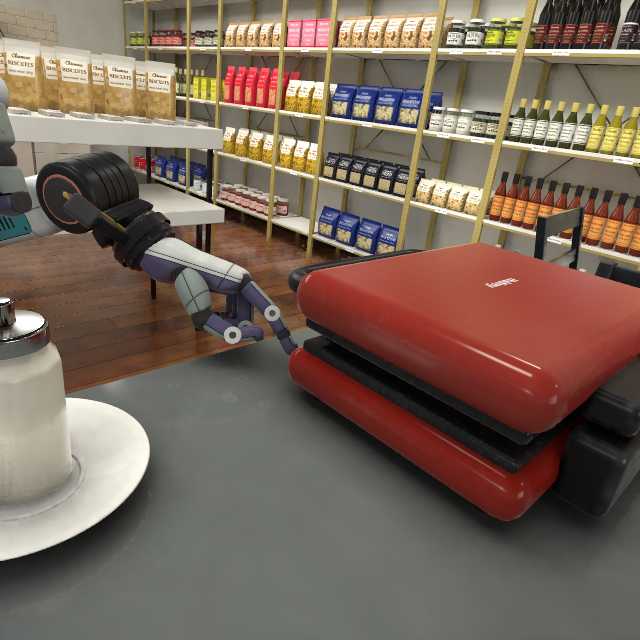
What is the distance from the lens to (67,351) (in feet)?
6.437

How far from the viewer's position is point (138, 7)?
4.975m

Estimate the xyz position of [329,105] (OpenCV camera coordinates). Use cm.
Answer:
(6.2, -140.1, 322.9)

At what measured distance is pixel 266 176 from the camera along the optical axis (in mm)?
4263

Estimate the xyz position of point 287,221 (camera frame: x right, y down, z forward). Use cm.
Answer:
(-24.7, -74.8, 375.5)

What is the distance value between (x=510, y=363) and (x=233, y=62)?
4.667 metres

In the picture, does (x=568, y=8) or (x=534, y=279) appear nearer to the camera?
(x=534, y=279)

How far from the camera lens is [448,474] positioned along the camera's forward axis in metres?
0.334

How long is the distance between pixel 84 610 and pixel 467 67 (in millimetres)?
3083

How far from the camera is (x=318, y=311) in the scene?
15.66 inches

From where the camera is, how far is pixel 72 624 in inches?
9.51

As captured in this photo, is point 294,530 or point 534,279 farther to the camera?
point 534,279

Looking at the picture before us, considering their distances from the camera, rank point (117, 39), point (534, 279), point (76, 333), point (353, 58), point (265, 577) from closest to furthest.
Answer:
point (265, 577)
point (534, 279)
point (76, 333)
point (353, 58)
point (117, 39)

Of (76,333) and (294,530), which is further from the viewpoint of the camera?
(76,333)

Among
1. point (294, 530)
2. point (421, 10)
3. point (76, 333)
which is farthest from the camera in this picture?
point (421, 10)

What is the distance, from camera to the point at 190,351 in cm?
207.6

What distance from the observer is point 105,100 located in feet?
6.806

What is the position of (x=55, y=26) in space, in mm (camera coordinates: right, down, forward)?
(-2439, -2706, 4558)

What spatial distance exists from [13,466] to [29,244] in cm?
334.2

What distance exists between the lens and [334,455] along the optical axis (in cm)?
38.2

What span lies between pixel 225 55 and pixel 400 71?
6.491 ft

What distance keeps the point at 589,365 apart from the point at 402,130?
2.706 metres

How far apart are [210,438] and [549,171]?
8.813 ft
